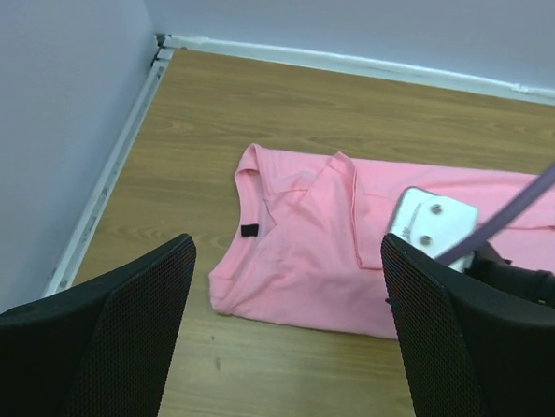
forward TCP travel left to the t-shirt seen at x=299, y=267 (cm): 12
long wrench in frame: N
